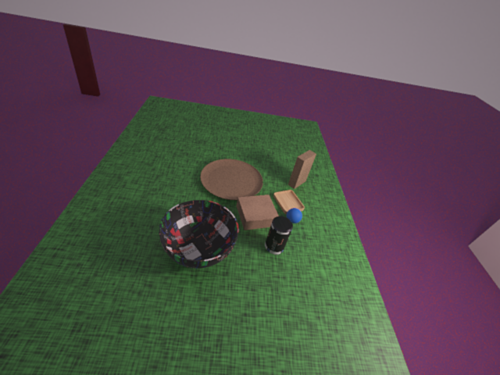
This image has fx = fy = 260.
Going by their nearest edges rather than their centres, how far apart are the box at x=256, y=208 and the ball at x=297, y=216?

42 millimeters

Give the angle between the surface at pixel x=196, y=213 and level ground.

63°

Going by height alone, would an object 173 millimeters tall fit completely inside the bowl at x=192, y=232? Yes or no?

No

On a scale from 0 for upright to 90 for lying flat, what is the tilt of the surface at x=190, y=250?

90°

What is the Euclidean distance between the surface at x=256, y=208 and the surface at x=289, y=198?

193 millimeters

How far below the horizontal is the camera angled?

41°

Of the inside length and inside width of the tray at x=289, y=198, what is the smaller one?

84 millimeters

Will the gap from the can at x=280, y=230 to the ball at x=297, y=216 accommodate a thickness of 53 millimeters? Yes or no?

Yes

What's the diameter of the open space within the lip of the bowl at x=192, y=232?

219 millimeters

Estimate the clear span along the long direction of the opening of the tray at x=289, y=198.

105 millimeters

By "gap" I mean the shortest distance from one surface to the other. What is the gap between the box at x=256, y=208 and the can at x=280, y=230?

50 millimeters

